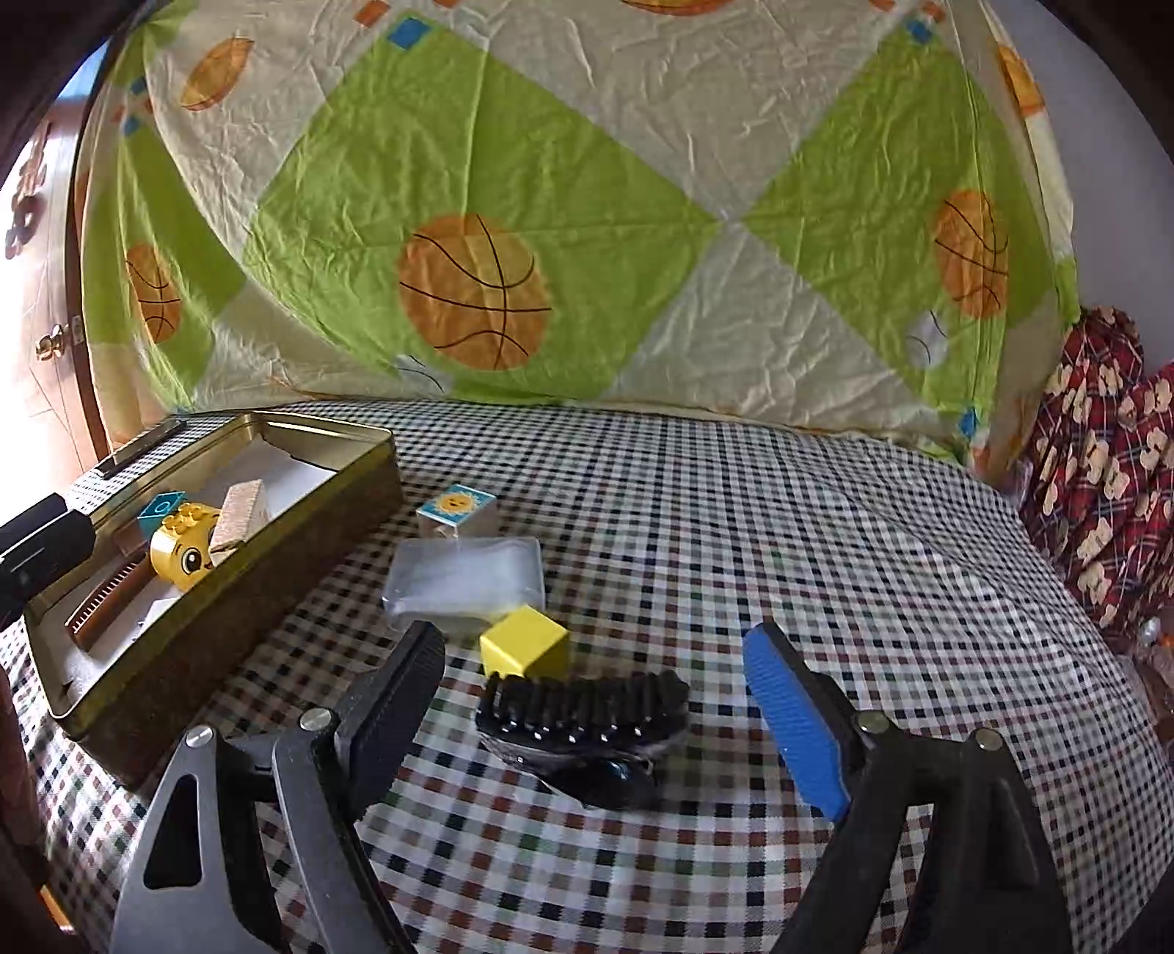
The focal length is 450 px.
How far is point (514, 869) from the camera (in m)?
0.12
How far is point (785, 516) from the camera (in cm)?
31.6
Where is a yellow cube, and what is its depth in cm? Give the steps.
Position in the image: (523, 641)
Edge pixels: (479, 640), (569, 643)
Size in the image = sqrt((569 - 479)^2 + (643 - 640)^2) = 90 px
Real size: about 3.7 cm
Depth = focal length * real size / size in the image = 450 * 3.7 / 90 = 18.5 cm
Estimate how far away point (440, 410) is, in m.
0.46
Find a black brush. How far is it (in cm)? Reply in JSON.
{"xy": [588, 720], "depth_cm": 13.0}
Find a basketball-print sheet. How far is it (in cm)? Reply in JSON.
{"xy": [588, 221], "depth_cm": 34.8}
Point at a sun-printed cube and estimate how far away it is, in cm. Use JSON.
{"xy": [455, 515], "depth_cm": 24.3}
